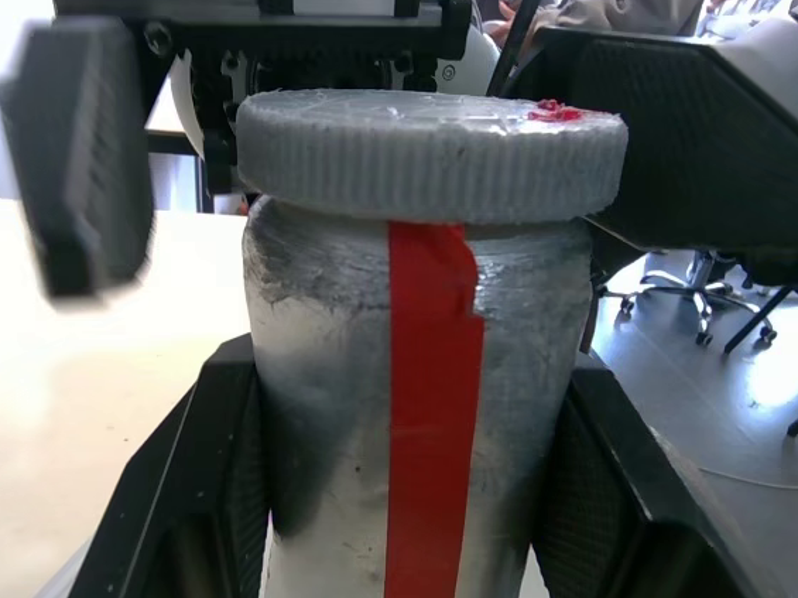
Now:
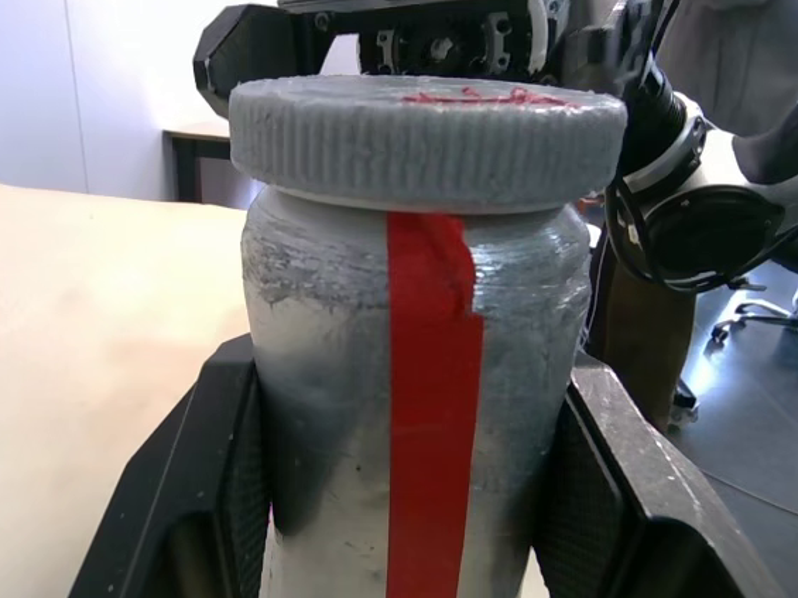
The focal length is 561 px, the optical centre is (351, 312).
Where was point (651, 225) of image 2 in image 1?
hidden
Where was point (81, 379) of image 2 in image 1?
out of view
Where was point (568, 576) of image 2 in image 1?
on the gripper
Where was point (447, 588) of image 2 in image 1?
on the gripper
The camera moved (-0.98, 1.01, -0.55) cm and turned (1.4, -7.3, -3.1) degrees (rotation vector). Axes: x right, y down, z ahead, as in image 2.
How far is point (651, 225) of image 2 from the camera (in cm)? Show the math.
Match in image 1: hidden, so can't triangulate
Depth by eye ≈ 31.6 cm
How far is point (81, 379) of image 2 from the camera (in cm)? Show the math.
Match in image 1: out of view, so can't triangulate
Depth by eye ≈ 34.6 cm
